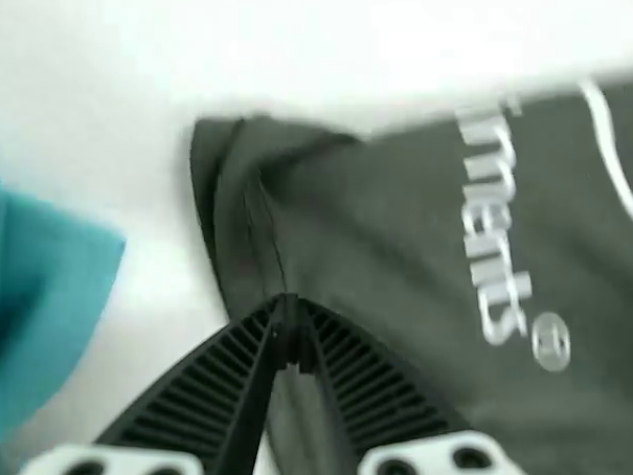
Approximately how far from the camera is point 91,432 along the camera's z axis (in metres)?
0.179

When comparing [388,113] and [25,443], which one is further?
[25,443]

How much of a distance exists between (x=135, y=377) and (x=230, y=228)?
0.067 m

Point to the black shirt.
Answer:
(426, 303)

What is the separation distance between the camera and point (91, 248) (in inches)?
5.80

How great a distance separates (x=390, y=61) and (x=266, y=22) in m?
0.036

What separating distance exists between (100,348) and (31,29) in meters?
0.103

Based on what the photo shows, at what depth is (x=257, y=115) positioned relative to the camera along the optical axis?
0.461 feet

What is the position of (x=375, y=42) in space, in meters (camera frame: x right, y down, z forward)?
(0.016, -0.055, 0.133)

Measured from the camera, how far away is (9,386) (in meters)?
0.152

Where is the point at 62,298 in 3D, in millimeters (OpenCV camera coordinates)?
(-79, 19, 148)

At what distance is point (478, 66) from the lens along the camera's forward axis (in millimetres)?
139

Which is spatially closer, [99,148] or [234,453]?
[234,453]

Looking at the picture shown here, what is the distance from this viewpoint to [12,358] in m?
0.150

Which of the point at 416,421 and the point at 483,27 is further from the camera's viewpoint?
the point at 483,27

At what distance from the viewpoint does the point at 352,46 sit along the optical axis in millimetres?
134

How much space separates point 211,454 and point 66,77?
11.5 centimetres

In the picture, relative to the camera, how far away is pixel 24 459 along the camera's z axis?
182mm
